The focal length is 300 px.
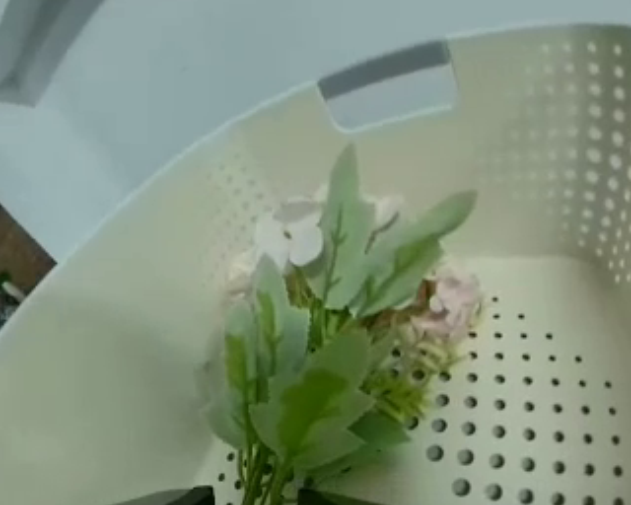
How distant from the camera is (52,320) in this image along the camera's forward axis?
0.096 metres

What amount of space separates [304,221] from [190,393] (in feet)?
0.387

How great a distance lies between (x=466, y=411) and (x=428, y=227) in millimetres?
88

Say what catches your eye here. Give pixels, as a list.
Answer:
- flowers (326, 342)
- basket floor (553, 440)

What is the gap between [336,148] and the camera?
0.623 feet

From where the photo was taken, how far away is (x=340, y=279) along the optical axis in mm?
133

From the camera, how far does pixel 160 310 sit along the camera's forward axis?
147 millimetres

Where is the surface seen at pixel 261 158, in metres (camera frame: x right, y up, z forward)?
(-0.035, 0.065, 0.207)

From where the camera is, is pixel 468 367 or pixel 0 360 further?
pixel 468 367

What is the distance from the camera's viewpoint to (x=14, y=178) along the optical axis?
766mm

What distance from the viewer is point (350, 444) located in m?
0.100

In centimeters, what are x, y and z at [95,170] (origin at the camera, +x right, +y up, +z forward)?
(-75.9, 34.1, 92.1)

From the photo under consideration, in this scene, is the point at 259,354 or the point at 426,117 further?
the point at 426,117

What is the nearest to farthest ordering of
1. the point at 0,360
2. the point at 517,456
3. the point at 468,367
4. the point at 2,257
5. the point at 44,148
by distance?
1. the point at 0,360
2. the point at 517,456
3. the point at 468,367
4. the point at 44,148
5. the point at 2,257

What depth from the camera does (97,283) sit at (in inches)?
4.69

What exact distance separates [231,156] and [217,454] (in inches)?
7.84

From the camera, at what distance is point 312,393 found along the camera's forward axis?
9.8 cm

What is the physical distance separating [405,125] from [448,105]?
2.5 centimetres
